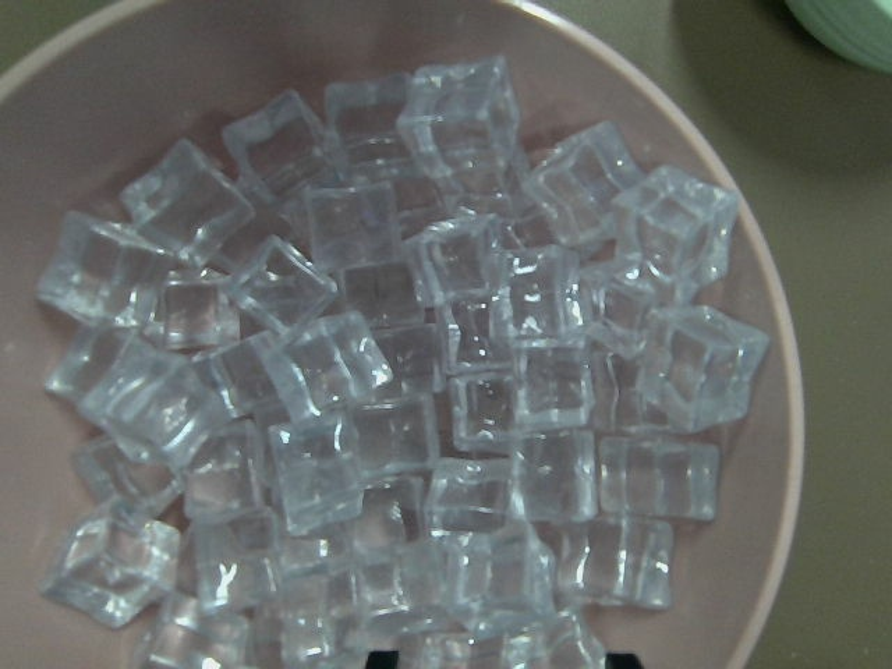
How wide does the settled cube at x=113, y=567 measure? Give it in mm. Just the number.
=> 30
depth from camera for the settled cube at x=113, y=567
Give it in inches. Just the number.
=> 6.7
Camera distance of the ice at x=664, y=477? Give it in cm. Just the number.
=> 18.0
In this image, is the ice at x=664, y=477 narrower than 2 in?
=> Yep.
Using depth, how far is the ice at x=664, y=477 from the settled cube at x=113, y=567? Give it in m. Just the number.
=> 0.150
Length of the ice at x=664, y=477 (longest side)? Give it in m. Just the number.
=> 0.031
